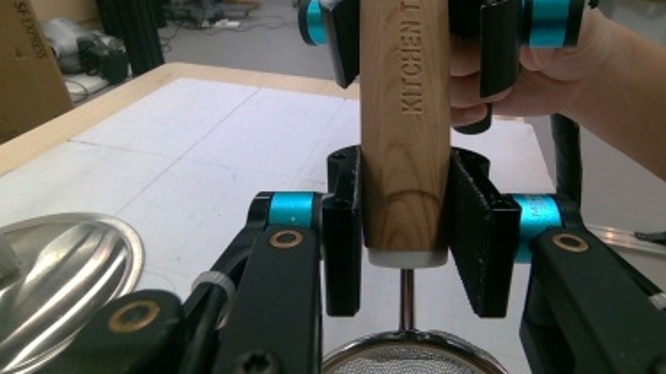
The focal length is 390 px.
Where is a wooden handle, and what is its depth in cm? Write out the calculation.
Pixel: (404, 36)
Edge pixels: (362, 108), (449, 108)
Apparent size = 449 - 362 = 87 px
Physical size ~ 2.0 cm
Depth = focal length * physical size / apparent size = 390 * 2.0 / 87 = 9.0 cm
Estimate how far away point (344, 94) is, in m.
0.570
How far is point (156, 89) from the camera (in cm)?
56.6
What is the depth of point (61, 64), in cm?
197.3
